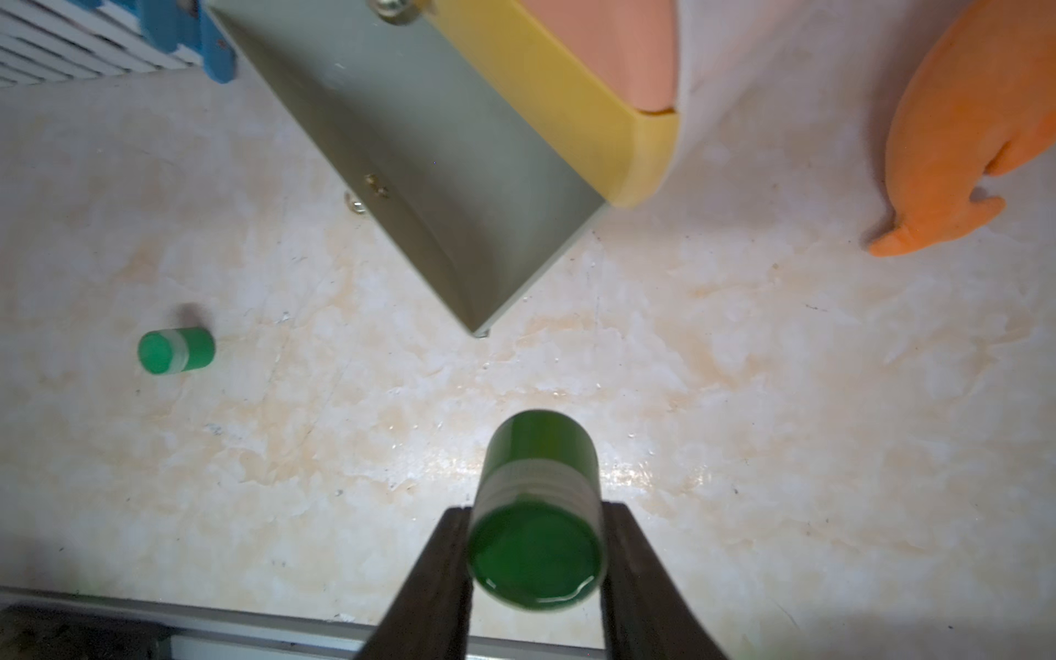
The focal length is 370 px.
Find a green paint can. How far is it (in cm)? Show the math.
Location: (537, 539)
Endpoints: (471, 516), (600, 504)
Apparent size = sqrt((600 - 471)^2 + (516 - 504)^2) = 130 px
Physical size ≈ 2.9 cm
Depth = focal length * physical size / apparent size = 370 * 2.9 / 130 = 8.3 cm
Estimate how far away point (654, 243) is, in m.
0.256
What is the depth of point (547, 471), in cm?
8.3
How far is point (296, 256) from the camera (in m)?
0.301
